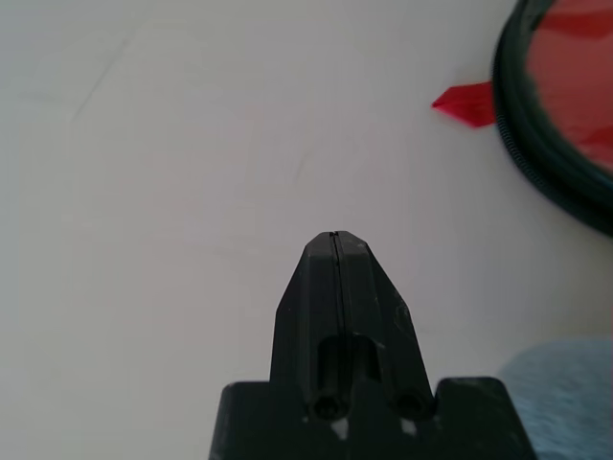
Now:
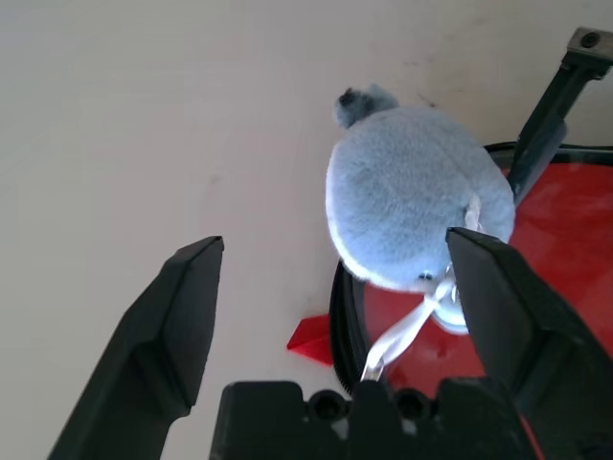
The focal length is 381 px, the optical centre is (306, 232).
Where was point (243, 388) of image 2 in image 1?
on the gripper
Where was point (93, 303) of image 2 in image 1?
[249, 84]
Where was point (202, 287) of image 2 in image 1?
on the gripper
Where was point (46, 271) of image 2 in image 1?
[210, 62]
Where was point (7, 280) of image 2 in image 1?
[179, 69]
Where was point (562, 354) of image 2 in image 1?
on the gripper
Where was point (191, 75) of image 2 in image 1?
out of view
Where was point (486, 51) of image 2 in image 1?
out of view
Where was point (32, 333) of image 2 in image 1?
[199, 106]
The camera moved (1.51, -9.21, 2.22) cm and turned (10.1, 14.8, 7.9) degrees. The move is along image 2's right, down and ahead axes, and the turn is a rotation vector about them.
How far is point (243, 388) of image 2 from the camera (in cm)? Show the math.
Match in image 1: it moves with the camera, so can't triangulate
Depth ≈ 6.4 cm
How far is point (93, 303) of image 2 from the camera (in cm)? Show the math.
Match in image 1: (249, 84)
Lens distortion: small
Corrected for the turn = (249, 84) rotated by (-10.1, -14.8, -7.9) degrees = (131, 165)
Disparity in y = 165 − 303 = -138 px
Pixels from centre = 165 − 232 = -67 px
Depth = (focal length × move down − pixels from centre × move ahead) ÷ disparity = (381 × (-9.21) − (-67) × 2.22) ÷ (-138) = (-3509.01 − (-148.74)) ÷ (-138) = -3360.27 ÷ (-138) = 24.3 cm
